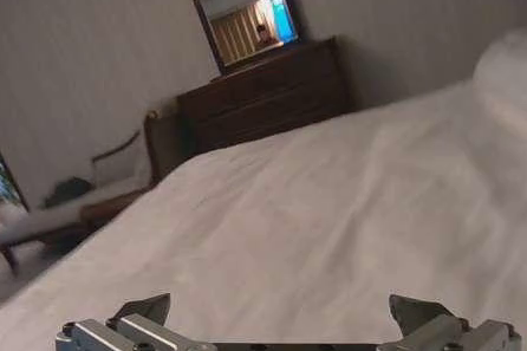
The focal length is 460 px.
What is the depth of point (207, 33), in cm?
342.4
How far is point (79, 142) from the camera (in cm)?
403.6
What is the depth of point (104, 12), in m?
3.60
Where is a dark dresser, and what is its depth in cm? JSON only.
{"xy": [297, 88], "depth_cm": 297.2}
